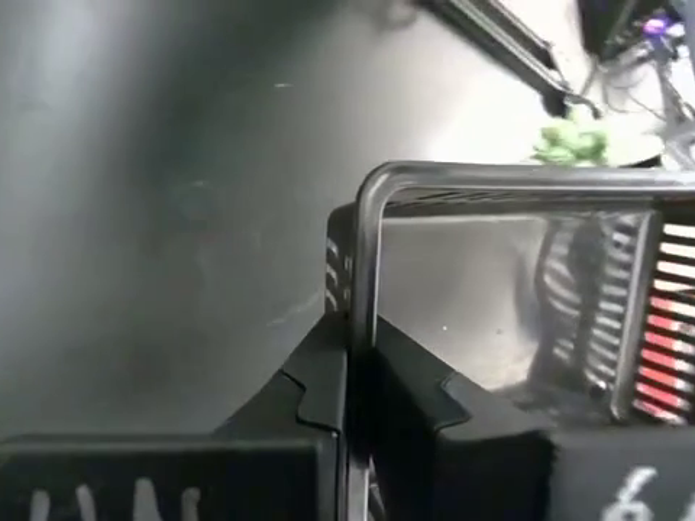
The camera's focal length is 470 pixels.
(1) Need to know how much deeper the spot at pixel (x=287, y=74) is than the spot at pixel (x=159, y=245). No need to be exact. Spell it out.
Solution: ten centimetres
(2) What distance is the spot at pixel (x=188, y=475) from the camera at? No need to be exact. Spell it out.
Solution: three centimetres
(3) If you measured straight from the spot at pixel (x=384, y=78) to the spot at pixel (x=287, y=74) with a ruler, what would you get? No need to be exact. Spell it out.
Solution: twelve centimetres
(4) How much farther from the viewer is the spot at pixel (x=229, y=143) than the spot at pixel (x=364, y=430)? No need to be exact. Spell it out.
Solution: twenty-four centimetres
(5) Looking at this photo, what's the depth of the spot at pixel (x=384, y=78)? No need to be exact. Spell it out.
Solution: forty-seven centimetres
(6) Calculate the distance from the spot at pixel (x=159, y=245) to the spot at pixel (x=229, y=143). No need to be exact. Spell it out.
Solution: ten centimetres
